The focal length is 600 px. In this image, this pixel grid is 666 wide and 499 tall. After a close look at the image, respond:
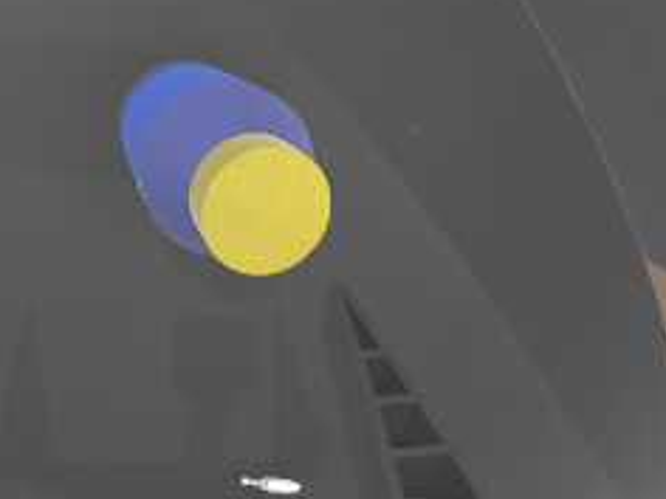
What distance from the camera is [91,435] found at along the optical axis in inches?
9.84

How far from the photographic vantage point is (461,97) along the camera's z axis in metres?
0.260

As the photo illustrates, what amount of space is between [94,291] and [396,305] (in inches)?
5.56

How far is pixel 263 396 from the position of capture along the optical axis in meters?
0.279

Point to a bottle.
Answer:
(224, 167)

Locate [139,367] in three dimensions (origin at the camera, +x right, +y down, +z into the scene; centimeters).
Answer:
(-8.1, 5.2, 24.5)

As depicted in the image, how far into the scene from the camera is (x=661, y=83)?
0.755 m

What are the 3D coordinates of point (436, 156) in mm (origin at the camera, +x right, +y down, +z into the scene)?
(47, -40, 266)

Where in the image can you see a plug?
(275, 483)

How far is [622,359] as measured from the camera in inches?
16.01

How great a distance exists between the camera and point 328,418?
302 mm

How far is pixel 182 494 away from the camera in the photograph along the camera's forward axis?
28.6 cm

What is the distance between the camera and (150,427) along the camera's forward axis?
261 mm
